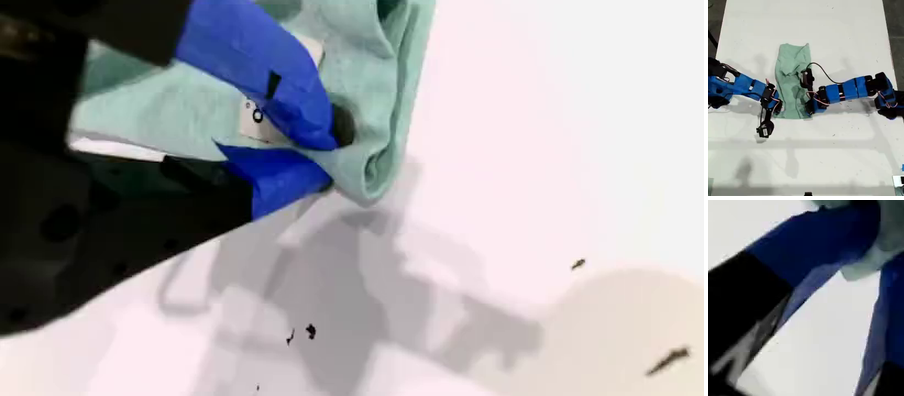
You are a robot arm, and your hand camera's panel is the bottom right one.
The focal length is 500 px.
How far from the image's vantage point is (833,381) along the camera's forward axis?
0.207 meters

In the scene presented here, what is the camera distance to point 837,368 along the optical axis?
0.200 metres

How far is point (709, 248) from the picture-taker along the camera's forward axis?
21.1 cm

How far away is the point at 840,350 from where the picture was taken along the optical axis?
193 mm
